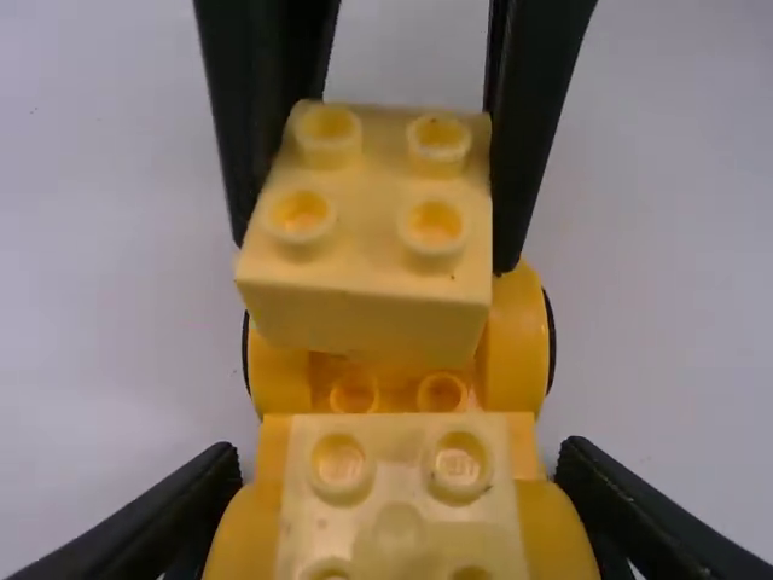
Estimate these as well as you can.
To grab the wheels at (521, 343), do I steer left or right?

Right

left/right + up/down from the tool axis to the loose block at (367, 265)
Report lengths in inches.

Left 0.2 inches, up 1.9 inches

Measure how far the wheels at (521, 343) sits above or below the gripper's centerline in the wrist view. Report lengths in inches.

Up 1.2 inches

